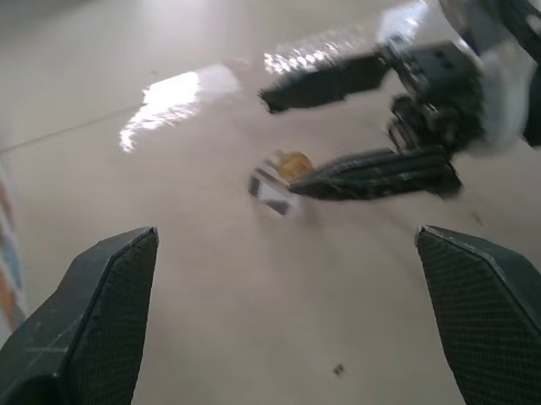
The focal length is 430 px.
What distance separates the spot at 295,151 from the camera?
About 296mm
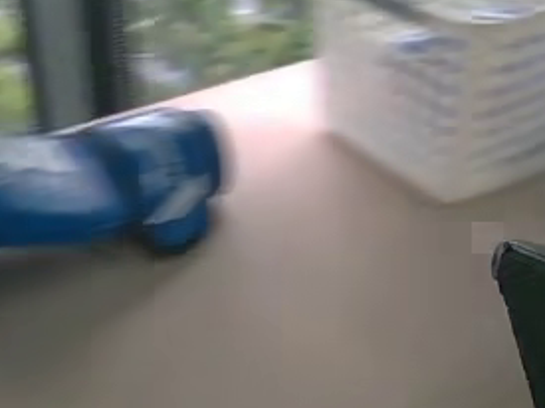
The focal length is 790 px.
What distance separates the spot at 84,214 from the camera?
About 399mm
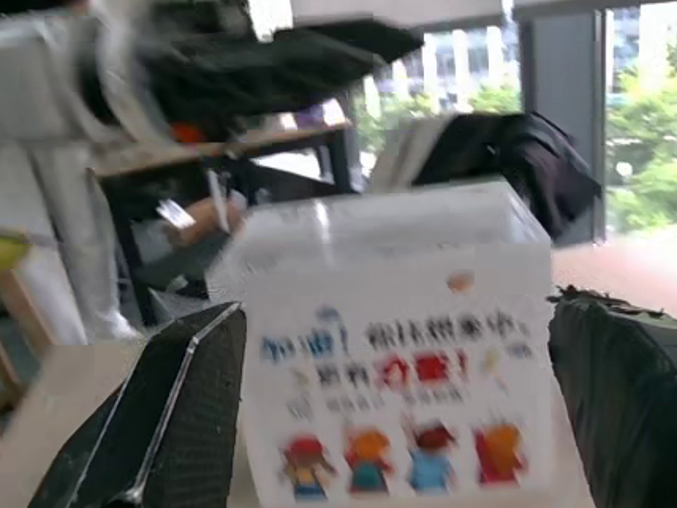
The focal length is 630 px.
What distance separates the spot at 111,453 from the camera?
About 64mm
